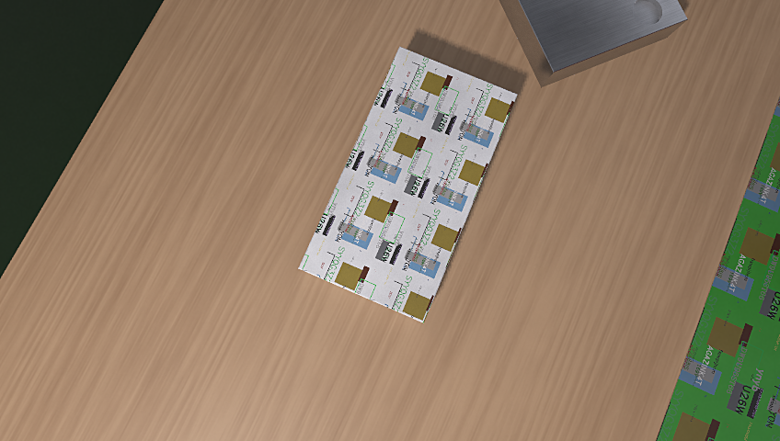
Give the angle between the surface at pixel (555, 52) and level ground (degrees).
0°

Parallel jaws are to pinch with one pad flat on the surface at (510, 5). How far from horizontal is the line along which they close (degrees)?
0°

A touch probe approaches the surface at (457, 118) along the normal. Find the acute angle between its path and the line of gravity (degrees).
0°

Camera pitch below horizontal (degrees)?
82°

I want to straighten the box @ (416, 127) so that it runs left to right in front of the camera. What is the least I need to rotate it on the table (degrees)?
67°

